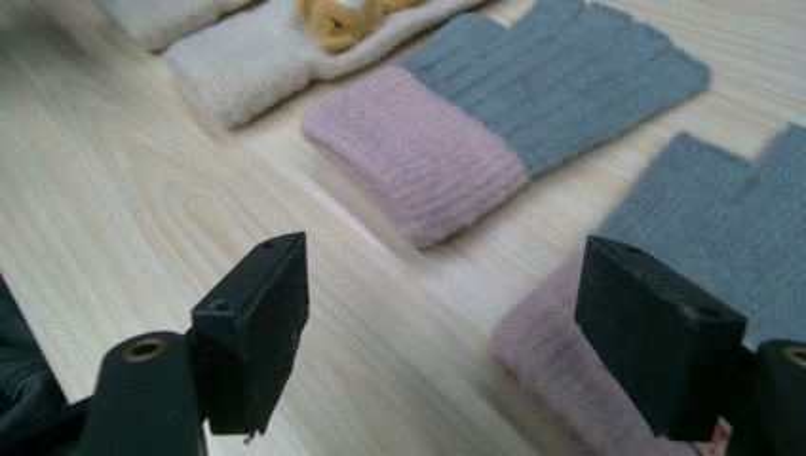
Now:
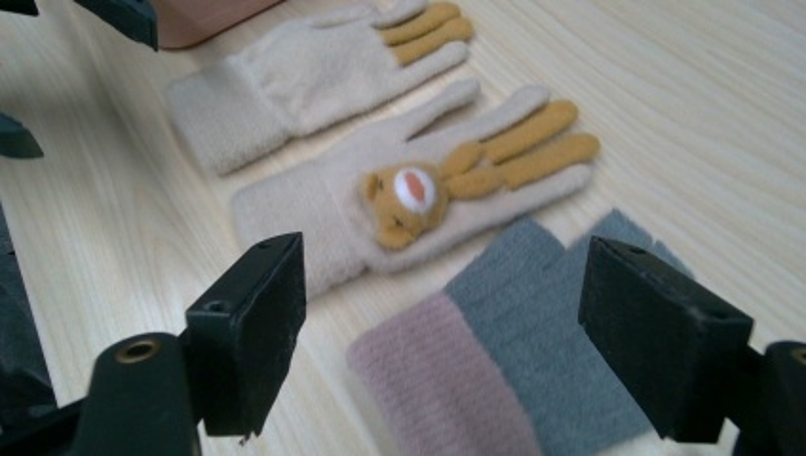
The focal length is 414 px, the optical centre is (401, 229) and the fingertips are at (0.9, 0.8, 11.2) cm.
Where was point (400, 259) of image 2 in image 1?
[345, 58]
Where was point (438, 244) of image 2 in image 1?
[381, 40]
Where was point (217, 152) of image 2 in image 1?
[147, 21]
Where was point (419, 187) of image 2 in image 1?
out of view
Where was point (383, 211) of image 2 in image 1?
[319, 17]
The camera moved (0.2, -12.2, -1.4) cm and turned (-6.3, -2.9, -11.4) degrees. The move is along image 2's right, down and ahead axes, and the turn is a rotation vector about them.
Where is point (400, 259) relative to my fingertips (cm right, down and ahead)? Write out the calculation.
Match in image 1: (345, 58)
Lens distortion: small
With the camera's turn undone = (345, 58) rotated by (6.3, 2.9, 11.4) degrees = (405, -3)
Disparity in y = -3 - 259 = -262 px
Pixels from centre = -3 - 229 = -232 px
Depth = (focal length * move down - pixels from centre * move ahead) / disparity = (414 * (-12.2) - (-232) * (-1.4)) / (-262) = (-5050.8 - 324.8) / (-262) = -5375.6 / (-262) = 20.5 cm
Right of the camera = (x - centre x) * depth / focal length = (400 - 401) * 20.5 / 414 = 0.0 cm
Down from the camera = (y - centre y) * depth / focal length = (259 - 229) * 20.5 / 414 = 1.5 cm
Offset = (right, down, depth) - fingertips = (0.0, 1.5, 20.5) - (0.9, 0.8, 11.2) = (-0.9, 0.7, 9.3) cm
Is that point where the fingertips would close? no
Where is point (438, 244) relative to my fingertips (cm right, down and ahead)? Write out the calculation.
Match in image 1: (381, 40)
Lens distortion: small
With the camera's turn undone = (381, 40) rotated by (6.3, 2.9, 11.4) degrees = (446, -16)
Disparity in y = -16 - 244 = -260 px
Pixels from centre = -16 - 229 = -245 px
Depth = (focal length * move down - pixels from centre * move ahead) / disparity = (414 * (-12.2) - (-245) * (-1.4)) / (-260) = (-5050.8 - 343) / (-260) = -5393.8 / (-260) = 20.7 cm
Right of the camera = (x - centre x) * depth / focal length = (438 - 401) * 20.7 / 414 = 1.8 cm
Down from the camera = (y - centre y) * depth / focal length = (244 - 229) * 20.7 / 414 = 0.8 cm
Offset = (right, down, depth) - fingertips = (1.8, 0.8, 20.7) - (0.9, 0.8, 11.2) = (0.9, 0.0, 9.5) cm
Is that point where the fingertips would close? no
